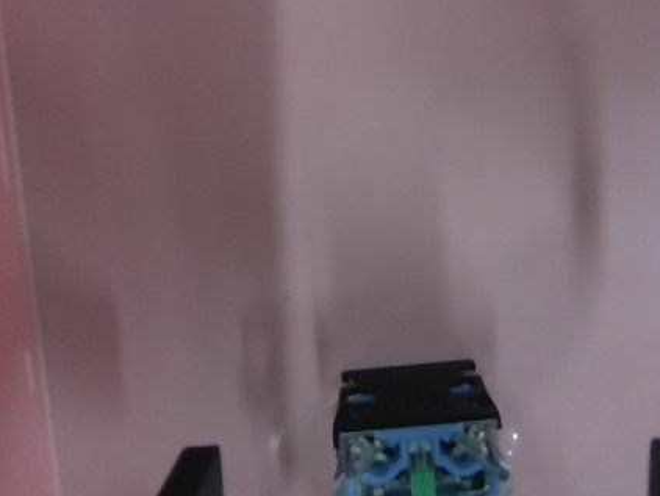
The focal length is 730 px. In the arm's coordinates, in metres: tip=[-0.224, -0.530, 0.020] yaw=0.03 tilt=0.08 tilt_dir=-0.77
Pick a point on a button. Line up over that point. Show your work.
Button: pixel (419, 479)
Where the gripper would land: (430, 461)
Error right in the image: about -0.003 m
Error up in the image: about 0.002 m
Image right, in the arm's axes = (cos(yaw), sin(yaw)) = (cos(0.03), sin(0.03)) = (1.000, 0.030)
Image up, in the arm's axes = (-sin(yaw), cos(yaw)) = (-0.030, 1.000)
Move = error right * image right + error up * image up = -0.003 * (1.000, 0.030) + 0.002 * (-0.030, 1.000) = (-0.003, 0.002) m
New position = tip + move = (-0.224, -0.530) + (-0.003, 0.002) = (-0.227, -0.528) m
Distance to move = sqrt((-0.003)^2 + 0.002^2) = 0.004 m
Lined up before moving (within 0.02 m)? 0.004 < 0.02, so yes
